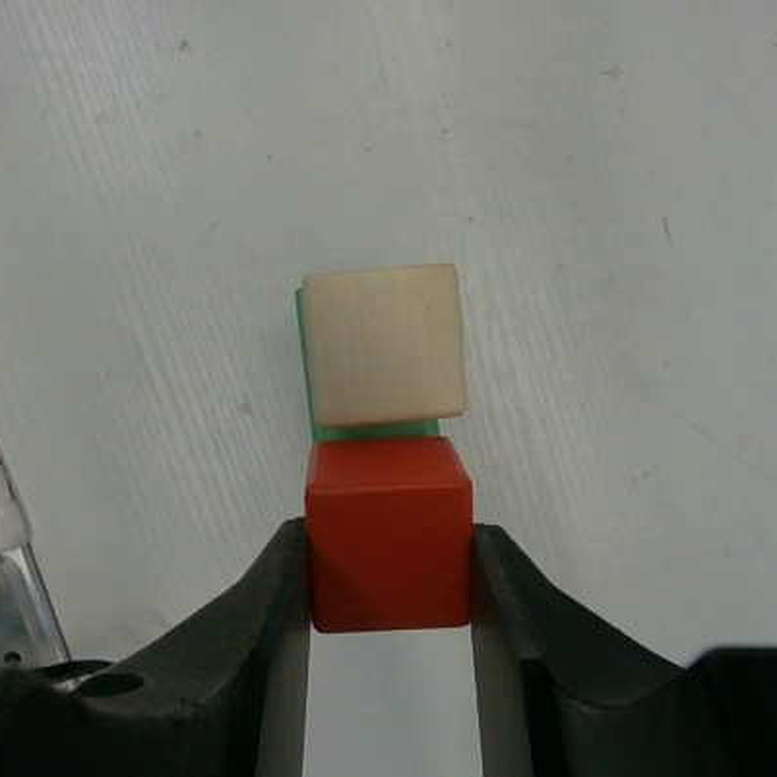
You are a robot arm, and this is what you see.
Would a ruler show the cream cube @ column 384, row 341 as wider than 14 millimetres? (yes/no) yes
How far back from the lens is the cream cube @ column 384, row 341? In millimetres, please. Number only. 147
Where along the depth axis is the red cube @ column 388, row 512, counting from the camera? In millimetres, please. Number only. 132
